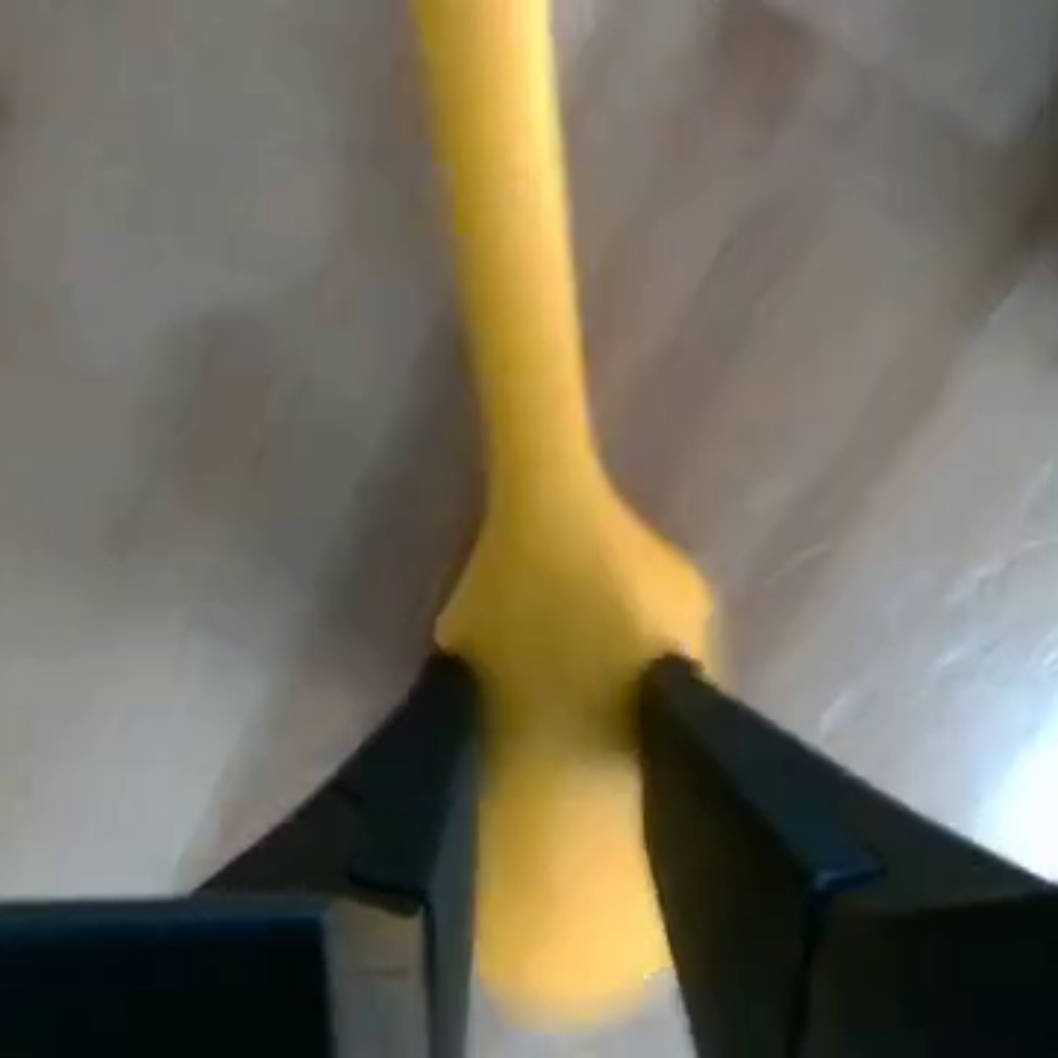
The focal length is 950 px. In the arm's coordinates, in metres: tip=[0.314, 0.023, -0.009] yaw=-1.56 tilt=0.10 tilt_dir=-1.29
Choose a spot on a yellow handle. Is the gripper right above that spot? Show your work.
Yellow handle: pixel (577, 601)
Going straight down, the gripper lands at: (564, 689)
Error right in the image ≈ -0.002 m
Error up in the image ≈ 0.017 m
Image right, in the arm's axes = (cos(yaw), sin(yaw)) = (cos(-1.56), sin(-1.56)) = (0.011, -1.000)
Image up, in the arm's axes = (-sin(yaw), cos(yaw)) = (1.000, 0.011)
Move = error right × image right + error up × image up = -0.002 × (0.011, -1.000) + 0.017 × (1.000, 0.011) = (0.017, 0.002) m
Goal = tip + move = (0.314, 0.023) + (0.017, 0.002) = (0.331, 0.025) m
Length of the move = √(0.017² + 0.002²) = 0.017 m
Lined up (within 0.02 m)? 0.017 < 0.02, so yes
